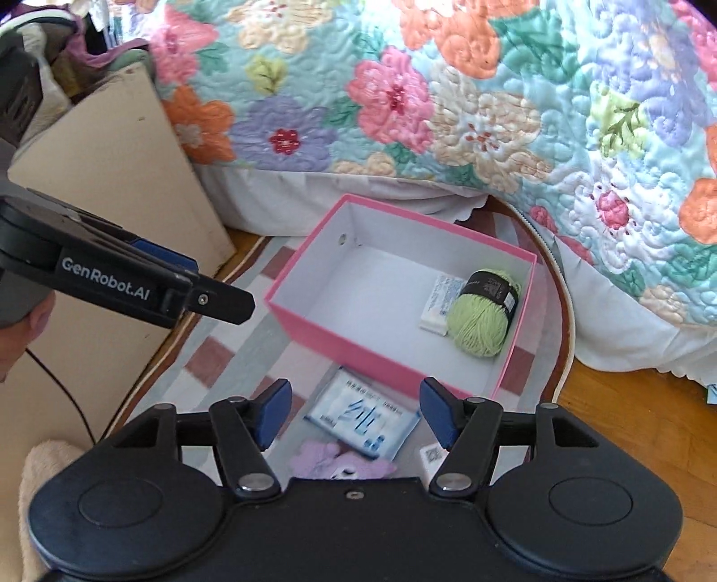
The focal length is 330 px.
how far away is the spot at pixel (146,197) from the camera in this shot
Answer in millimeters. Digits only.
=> 376
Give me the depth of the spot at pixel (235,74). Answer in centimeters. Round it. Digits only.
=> 35
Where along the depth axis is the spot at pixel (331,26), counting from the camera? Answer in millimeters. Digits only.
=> 324
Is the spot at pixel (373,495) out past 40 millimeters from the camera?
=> Yes.
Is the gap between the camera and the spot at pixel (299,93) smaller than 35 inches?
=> Yes.
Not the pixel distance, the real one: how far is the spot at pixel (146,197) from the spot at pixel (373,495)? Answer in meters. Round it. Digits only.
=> 0.47
